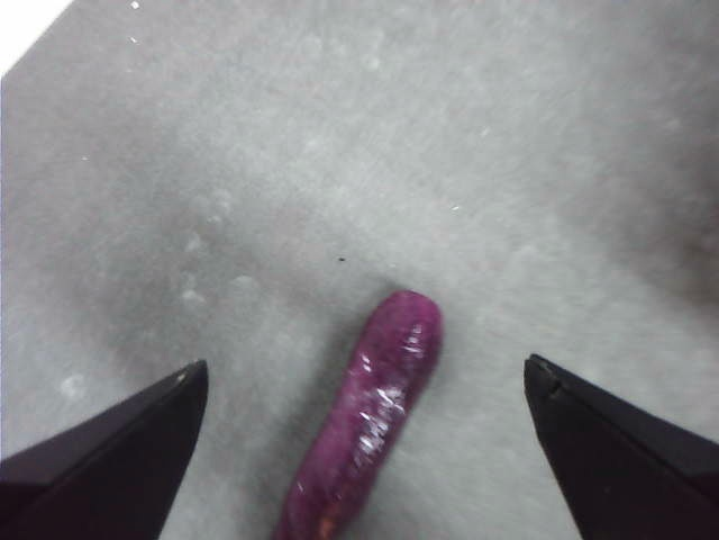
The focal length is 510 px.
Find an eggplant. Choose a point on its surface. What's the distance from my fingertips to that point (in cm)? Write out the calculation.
Where the fingertips would meet: pixel (367, 374), depth ≈ 13.3 cm
Eggplant: pixel (371, 428), depth ≈ 23.7 cm
Ahead = object depth - fingertip depth = 23.7 - 13.3 = 10.4 cm
Right of the fingertips ≈ 0.2 cm
Down from the fingertips ≈ 4.6 cm
Total distance = √(ahead² + right² + down²) = √(10.4² + 0.2² + 4.6²) = 11.4 cm
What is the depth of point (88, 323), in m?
0.31
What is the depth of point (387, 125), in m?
0.31
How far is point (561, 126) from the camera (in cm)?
29.6
